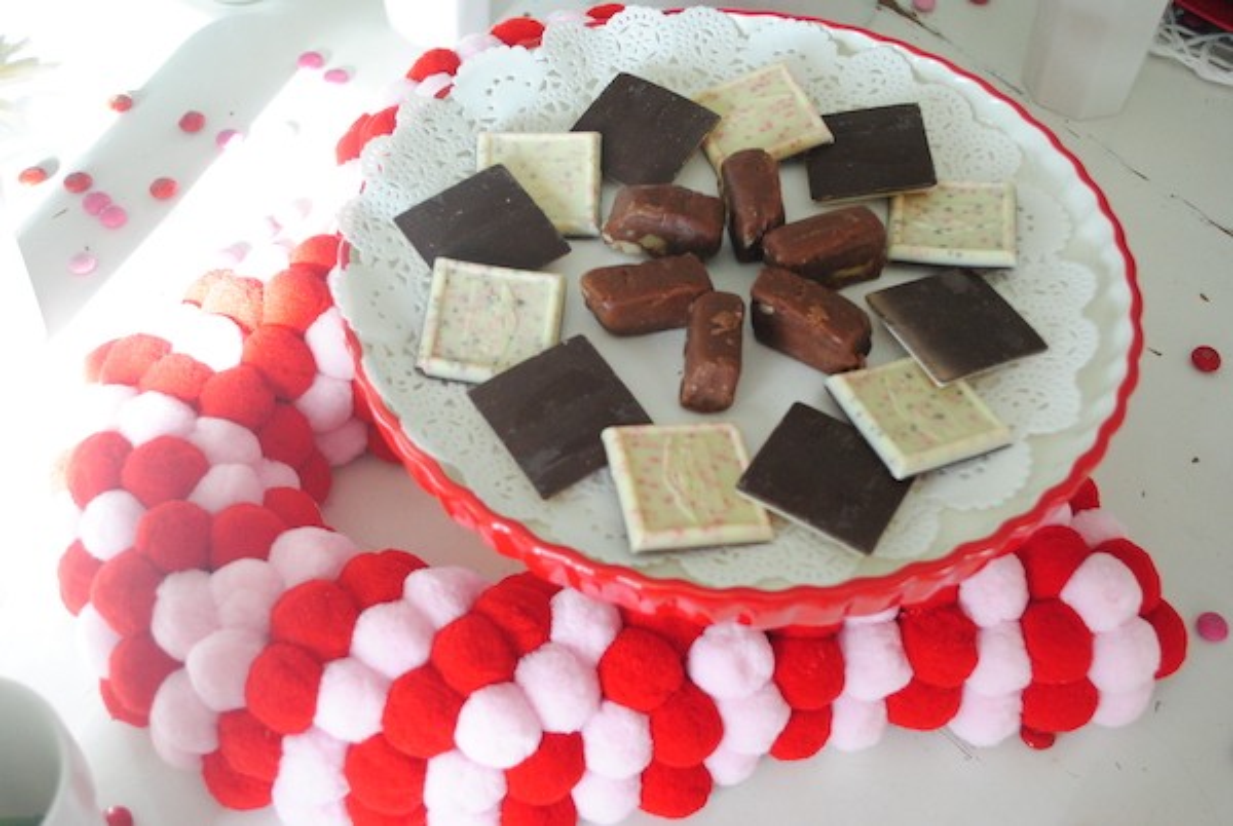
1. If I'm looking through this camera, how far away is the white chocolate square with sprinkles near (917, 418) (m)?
Roughly 0.592 m.
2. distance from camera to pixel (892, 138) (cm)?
Roughly 65.6 cm.
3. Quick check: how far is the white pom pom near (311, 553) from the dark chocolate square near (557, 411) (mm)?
Roughly 84 mm.
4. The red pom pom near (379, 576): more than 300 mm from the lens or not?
Yes.
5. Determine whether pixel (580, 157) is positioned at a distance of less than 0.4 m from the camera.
No.
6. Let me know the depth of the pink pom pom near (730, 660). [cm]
Roughly 58.3 cm.
